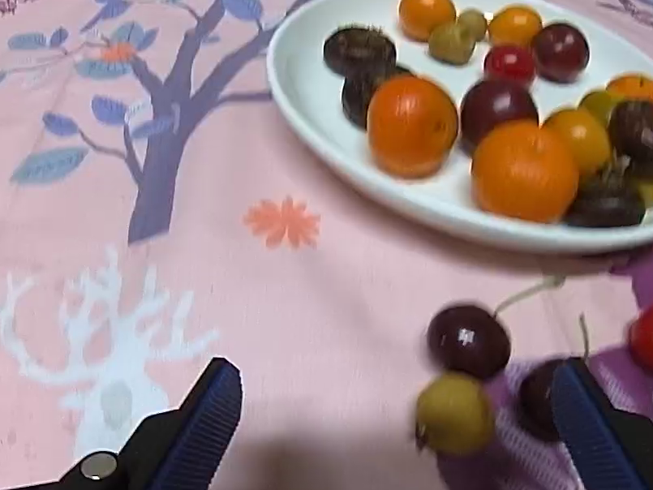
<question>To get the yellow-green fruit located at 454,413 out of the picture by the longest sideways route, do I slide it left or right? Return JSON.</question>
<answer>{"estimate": "left"}</answer>
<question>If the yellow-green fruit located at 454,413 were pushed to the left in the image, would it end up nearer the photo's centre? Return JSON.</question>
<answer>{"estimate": "yes"}</answer>
